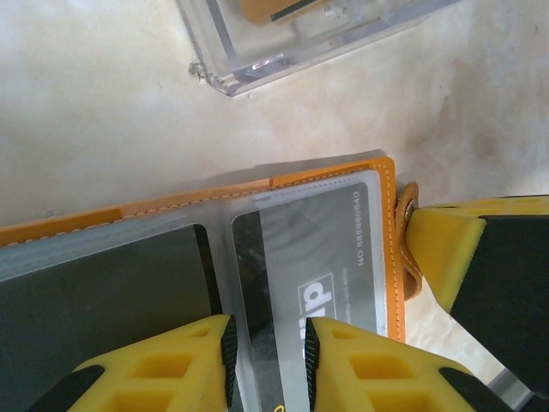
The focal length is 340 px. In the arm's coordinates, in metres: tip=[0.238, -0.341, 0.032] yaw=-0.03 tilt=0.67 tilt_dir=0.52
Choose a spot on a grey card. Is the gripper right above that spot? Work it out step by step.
Grey card: pixel (330, 249)
Where the gripper would land: (260, 323)
Offset right in the image ≈ 0.026 m
Offset up in the image ≈ 0.019 m
Image right, in the arm's axes = (cos(yaw), sin(yaw)) = (cos(-0.03), sin(-0.03)) = (1.000, -0.030)
Image up, in the arm's axes = (-sin(yaw), cos(yaw)) = (0.030, 1.000)
Move = offset right · image right + offset up · image up = 0.026 · (1.000, -0.030) + 0.019 · (0.030, 1.000) = (0.027, 0.018) m
New position = tip + move = (0.238, -0.341) + (0.027, 0.018) = (0.265, -0.323) m
Distance to move = √(0.027² + 0.018²) = 0.032 m
Lined up (within 0.02 m)? 0.032 ≥ 0.02, so no
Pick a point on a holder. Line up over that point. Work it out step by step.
Holder: pixel (292, 43)
Where the gripper would land: (260, 323)
Offset right in the image ≈ 0.018 m
Offset up in the image ≈ 0.084 m
Image right, in the arm's axes = (cos(yaw), sin(yaw)) = (cos(-0.03), sin(-0.03)) = (1.000, -0.030)
Image up, in the arm's axes = (-sin(yaw), cos(yaw)) = (0.030, 1.000)
Move = offset right · image right + offset up · image up = 0.018 · (1.000, -0.030) + 0.084 · (0.030, 1.000) = (0.021, 0.083) m
New position = tip + move = (0.238, -0.341) + (0.021, 0.083) = (0.259, -0.258) m
Distance to move = √(0.021² + 0.083²) = 0.086 m
Lined up already (within 0.02 m)? 0.086 ≥ 0.02, so no
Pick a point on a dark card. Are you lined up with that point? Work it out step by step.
Dark card: pixel (103, 292)
Where the gripper would land: (260, 323)
Offset right in the image ≈ -0.040 m
Offset up in the image ≈ 0.016 m
Image right, in the arm's axes = (cos(yaw), sin(yaw)) = (cos(-0.03), sin(-0.03)) = (1.000, -0.030)
Image up, in the arm's axes = (-sin(yaw), cos(yaw)) = (0.030, 1.000)
Move = offset right · image right + offset up · image up = -0.040 · (1.000, -0.030) + 0.016 · (0.030, 1.000) = (-0.040, 0.017) m
New position = tip + move = (0.238, -0.341) + (-0.040, 0.017) = (0.198, -0.324) m
Distance to move = √((-0.040)² + 0.017²) = 0.043 m
Lined up (within 0.02 m)? 0.043 ≥ 0.02, so no
